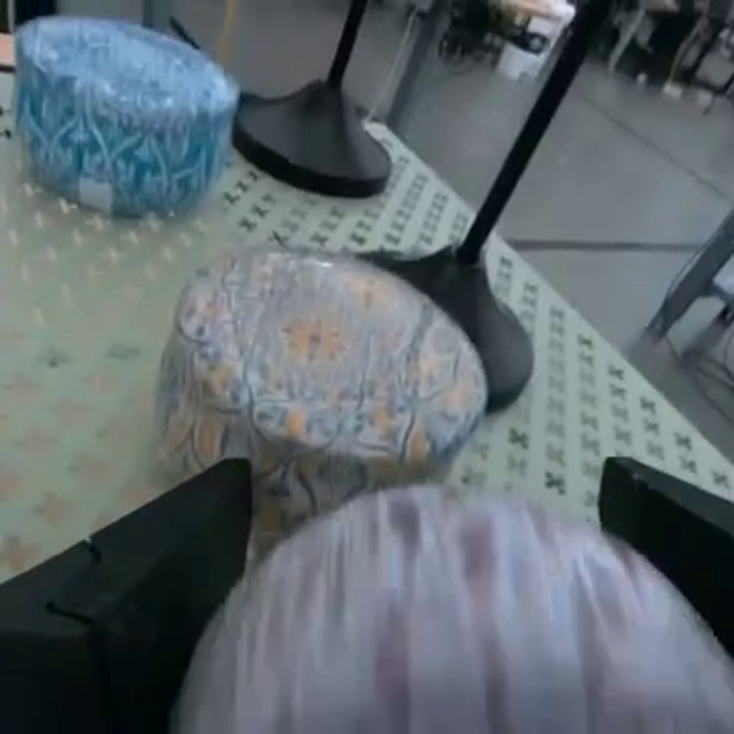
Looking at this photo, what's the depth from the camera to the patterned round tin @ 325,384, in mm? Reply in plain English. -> The camera sees the patterned round tin @ 325,384 at a depth of 117 mm.
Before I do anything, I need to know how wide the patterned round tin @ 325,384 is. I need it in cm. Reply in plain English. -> Side to side, the width of the patterned round tin @ 325,384 is about 5.6 cm.
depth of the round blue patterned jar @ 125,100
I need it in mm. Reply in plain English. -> The z-distance from the camera to the round blue patterned jar @ 125,100 is 171 mm.
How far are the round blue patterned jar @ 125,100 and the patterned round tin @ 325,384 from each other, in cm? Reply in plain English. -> As the crow flies, the round blue patterned jar @ 125,100 to the patterned round tin @ 325,384 is 10.6 cm.
